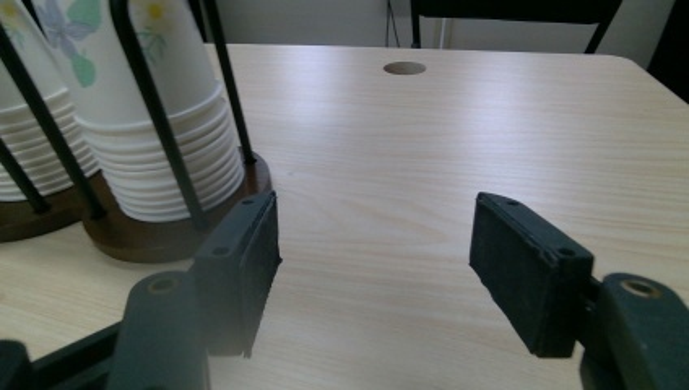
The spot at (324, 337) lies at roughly 14.4 cm from the camera.
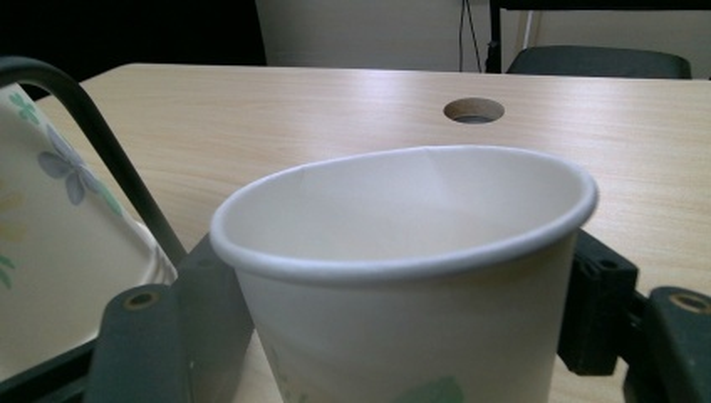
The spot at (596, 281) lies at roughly 6.9 cm from the camera.
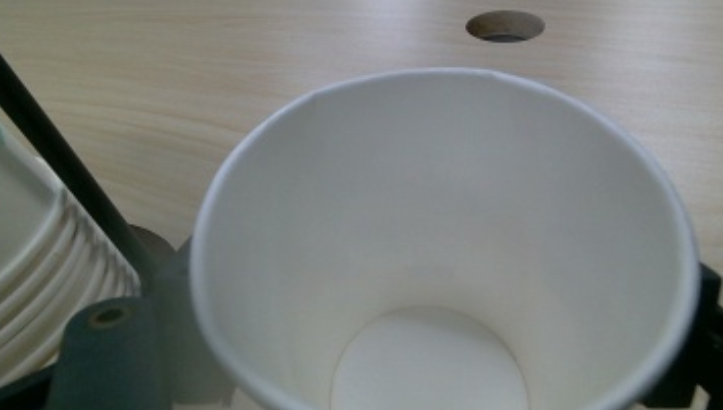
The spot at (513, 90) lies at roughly 7.5 cm from the camera.
